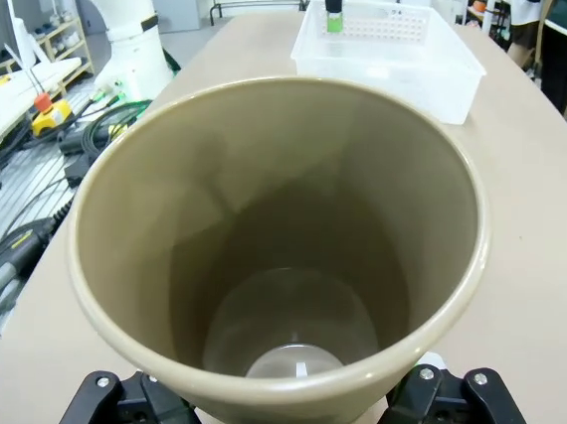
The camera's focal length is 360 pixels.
depth reading for the spot at column 292, row 117: 4.6 inches.
depth reading for the spot at column 281, row 118: 4.6 inches.
depth reading for the spot at column 158, row 66: 28.1 inches.
depth reading for the spot at column 551, row 242: 10.1 inches.
depth reading for the spot at column 298, row 253: 6.1 inches.
